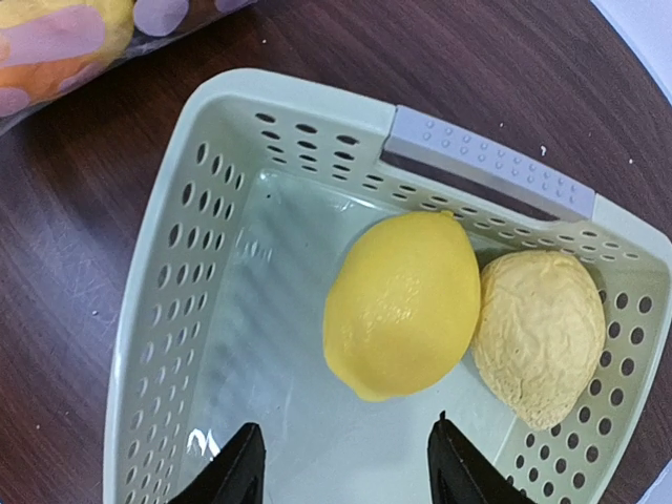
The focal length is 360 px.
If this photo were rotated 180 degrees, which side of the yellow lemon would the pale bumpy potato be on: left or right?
left
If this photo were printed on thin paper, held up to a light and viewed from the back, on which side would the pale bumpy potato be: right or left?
left
